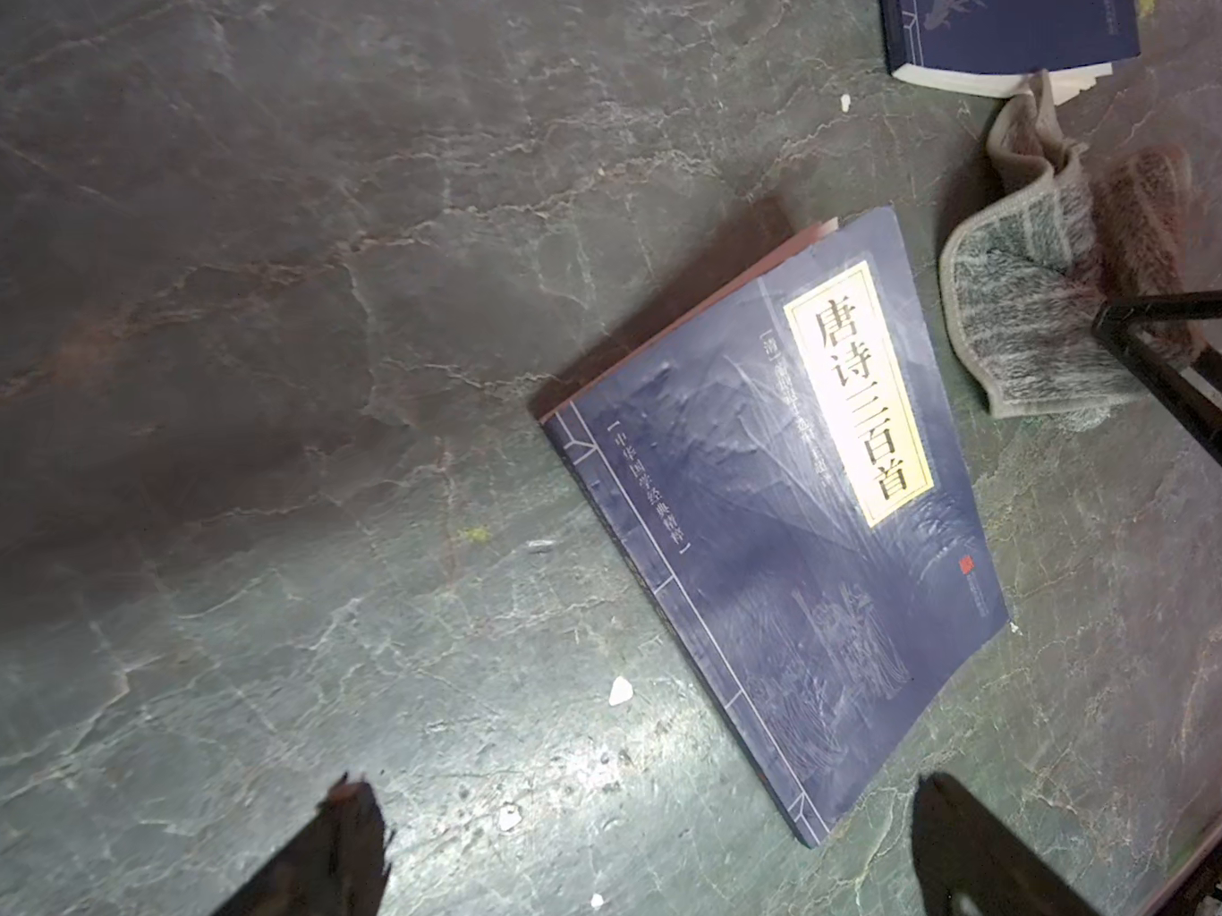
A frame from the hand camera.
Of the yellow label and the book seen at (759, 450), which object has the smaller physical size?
the yellow label

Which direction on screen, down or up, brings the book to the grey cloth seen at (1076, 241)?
up

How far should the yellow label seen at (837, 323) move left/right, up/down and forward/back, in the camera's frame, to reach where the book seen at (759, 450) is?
left: 3 centimetres, down: 4 centimetres, forward: 0 centimetres

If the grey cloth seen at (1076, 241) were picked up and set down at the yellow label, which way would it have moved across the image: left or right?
left

